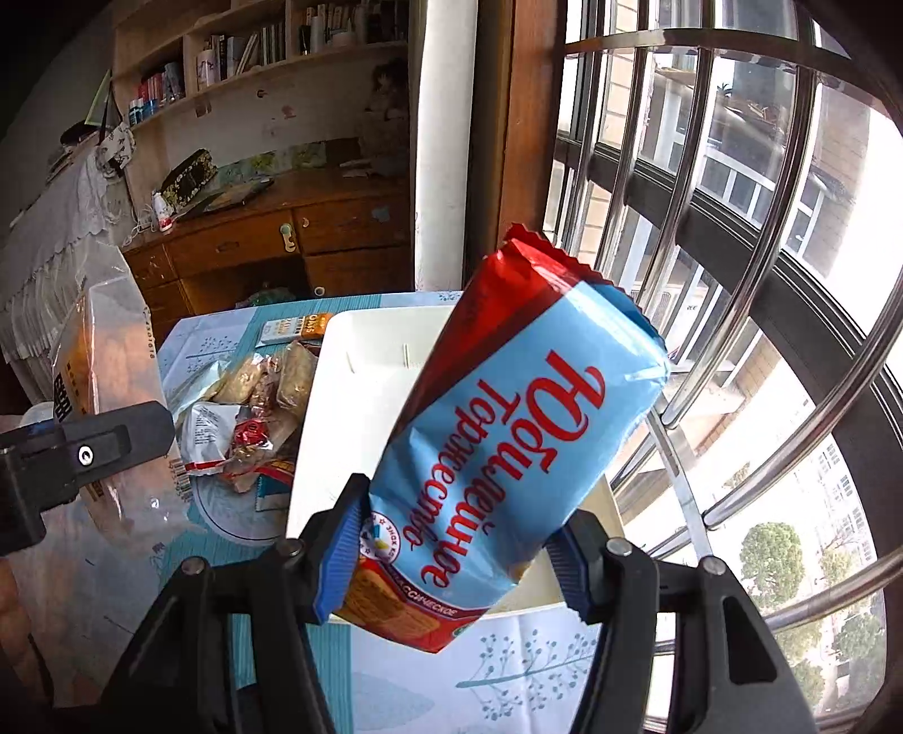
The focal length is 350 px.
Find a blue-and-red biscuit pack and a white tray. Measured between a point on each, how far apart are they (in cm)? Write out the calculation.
Blue-and-red biscuit pack: pixel (508, 441), depth ≈ 8.3 cm
White tray: pixel (361, 350), depth ≈ 41.4 cm
Gap across the image ≈ 13.9 cm
Depth gap = 41.4 - 8.3 = 33.1 cm
Straight-line distance = sqrt(gap across the image^2 + depth gap^2) = sqrt(13.9^2 + 33.1^2) = 35.9 cm
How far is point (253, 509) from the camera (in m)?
0.303
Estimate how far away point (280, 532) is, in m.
0.291
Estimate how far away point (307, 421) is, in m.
0.272
